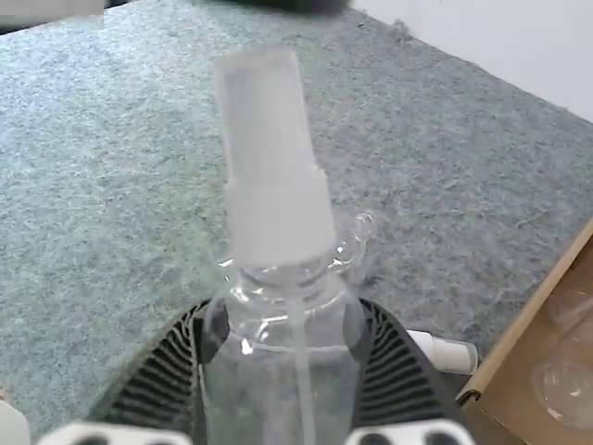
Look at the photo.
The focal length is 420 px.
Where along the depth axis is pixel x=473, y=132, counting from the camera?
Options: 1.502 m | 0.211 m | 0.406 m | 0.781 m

0.406 m

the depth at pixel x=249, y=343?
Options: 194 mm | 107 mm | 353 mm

107 mm

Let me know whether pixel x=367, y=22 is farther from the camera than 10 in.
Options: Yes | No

Yes

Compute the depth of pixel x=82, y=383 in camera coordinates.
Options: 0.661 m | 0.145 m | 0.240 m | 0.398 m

0.240 m

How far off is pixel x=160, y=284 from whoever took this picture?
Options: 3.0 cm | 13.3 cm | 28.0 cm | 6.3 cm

28.0 cm

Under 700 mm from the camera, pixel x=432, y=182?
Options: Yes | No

Yes

